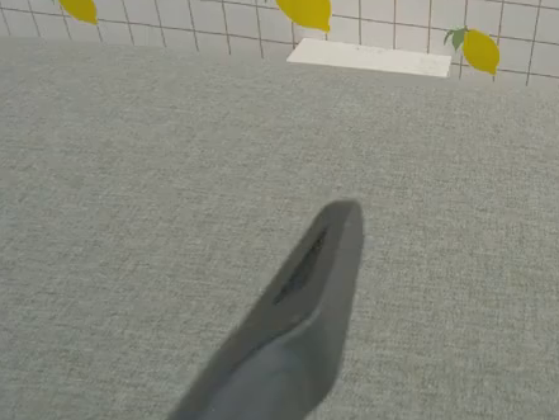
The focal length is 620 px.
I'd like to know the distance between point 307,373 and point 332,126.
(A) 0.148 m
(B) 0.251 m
(B)
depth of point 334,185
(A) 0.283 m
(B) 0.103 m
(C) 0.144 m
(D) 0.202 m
(A)
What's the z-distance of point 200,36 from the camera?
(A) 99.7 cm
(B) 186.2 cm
(A)
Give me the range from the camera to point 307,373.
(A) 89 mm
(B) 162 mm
(A)
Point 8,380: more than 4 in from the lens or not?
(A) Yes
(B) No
(A)
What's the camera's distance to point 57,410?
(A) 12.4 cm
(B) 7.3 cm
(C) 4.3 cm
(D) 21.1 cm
(D)
